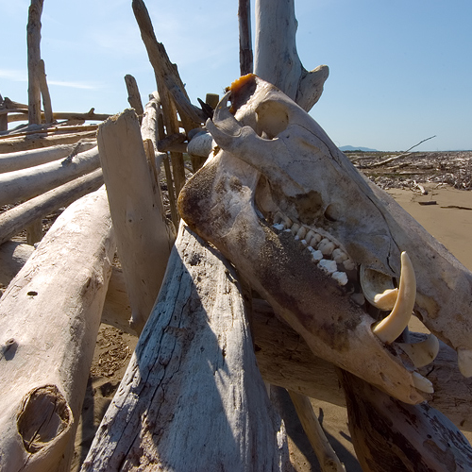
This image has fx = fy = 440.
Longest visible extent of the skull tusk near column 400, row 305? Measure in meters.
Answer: 0.059
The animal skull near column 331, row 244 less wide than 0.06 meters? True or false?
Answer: false
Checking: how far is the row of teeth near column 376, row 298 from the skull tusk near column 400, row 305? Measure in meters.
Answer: 0.034
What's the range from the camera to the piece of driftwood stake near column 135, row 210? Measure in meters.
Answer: 0.425
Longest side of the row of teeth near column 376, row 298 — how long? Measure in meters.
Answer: 0.189
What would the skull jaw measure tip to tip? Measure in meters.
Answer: 0.251
